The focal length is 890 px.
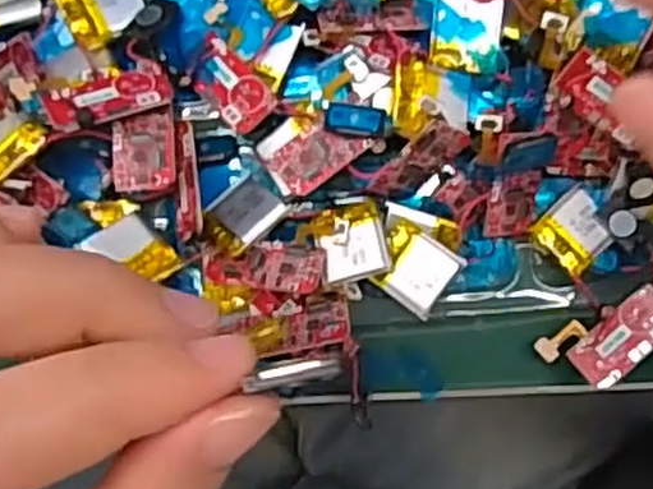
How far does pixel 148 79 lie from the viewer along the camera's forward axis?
22.3 centimetres

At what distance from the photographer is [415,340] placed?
24.6 cm

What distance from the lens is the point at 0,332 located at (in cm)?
12.9

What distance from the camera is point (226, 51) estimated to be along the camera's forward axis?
235mm

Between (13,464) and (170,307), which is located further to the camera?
(170,307)

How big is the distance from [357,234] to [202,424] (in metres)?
0.109

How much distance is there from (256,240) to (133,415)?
0.108 metres

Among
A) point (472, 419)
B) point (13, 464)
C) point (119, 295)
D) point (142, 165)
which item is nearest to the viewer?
point (13, 464)

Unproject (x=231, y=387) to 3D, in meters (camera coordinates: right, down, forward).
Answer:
(-0.014, 0.021, 0.130)

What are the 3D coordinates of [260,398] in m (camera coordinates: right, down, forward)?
(-0.010, 0.023, 0.131)

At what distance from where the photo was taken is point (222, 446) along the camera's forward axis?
129 mm

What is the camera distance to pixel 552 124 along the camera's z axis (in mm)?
225

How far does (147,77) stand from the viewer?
22.3cm

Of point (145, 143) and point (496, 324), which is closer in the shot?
point (145, 143)

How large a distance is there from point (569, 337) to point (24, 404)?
0.158 metres

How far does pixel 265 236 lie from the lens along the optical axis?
231 mm

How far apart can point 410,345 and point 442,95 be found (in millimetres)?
70

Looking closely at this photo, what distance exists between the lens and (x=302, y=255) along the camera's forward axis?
0.228m

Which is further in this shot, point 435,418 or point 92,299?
point 435,418

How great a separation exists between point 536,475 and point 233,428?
0.278 metres

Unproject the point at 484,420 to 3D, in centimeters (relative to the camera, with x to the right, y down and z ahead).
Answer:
(6.7, 7.4, 37.0)

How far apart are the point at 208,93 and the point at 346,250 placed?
0.177ft

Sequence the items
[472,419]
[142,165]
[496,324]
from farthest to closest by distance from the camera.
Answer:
[472,419] → [496,324] → [142,165]
